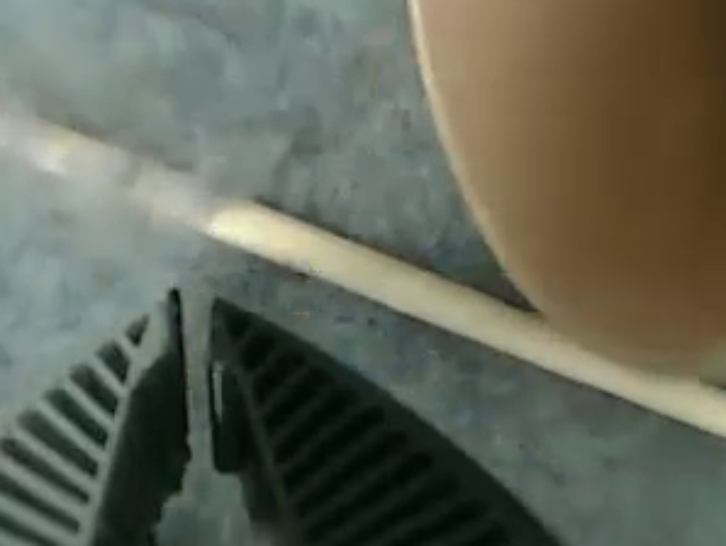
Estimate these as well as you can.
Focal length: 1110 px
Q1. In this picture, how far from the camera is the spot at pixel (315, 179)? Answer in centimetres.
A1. 17 centimetres

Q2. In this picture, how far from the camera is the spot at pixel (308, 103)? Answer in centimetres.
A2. 17 centimetres

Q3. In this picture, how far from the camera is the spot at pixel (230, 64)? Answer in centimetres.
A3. 16 centimetres

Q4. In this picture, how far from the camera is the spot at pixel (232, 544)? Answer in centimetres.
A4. 16 centimetres

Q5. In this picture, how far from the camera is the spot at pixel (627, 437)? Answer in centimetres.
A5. 17 centimetres

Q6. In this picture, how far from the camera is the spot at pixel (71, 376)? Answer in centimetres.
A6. 11 centimetres

